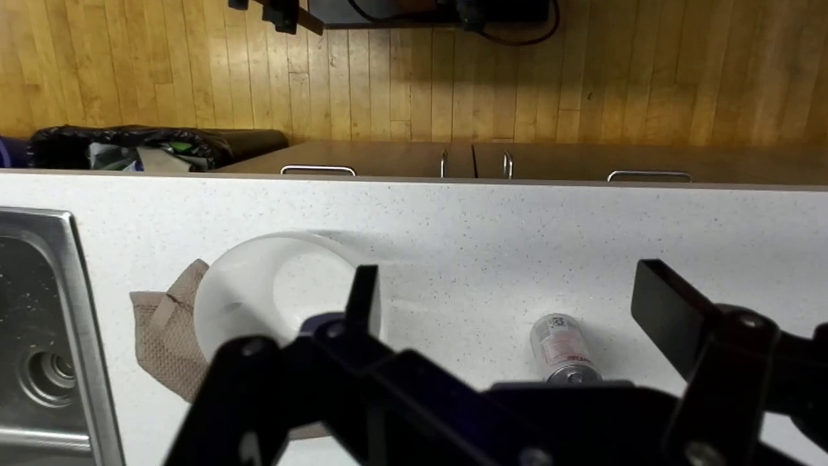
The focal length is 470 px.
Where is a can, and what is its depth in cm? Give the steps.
Location: (556, 337)
Edge pixels: (537, 363), (585, 342)
Size in pixels = sqrt((585 - 537)^2 + (363 - 342)^2) = 52 px
Actual size ≈ 5.3 cm
Depth = focal length * actual size / size in pixels = 470 * 5.3 / 52 = 47.9 cm
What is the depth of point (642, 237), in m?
0.509
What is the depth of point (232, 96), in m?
1.377
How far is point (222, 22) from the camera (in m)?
1.321
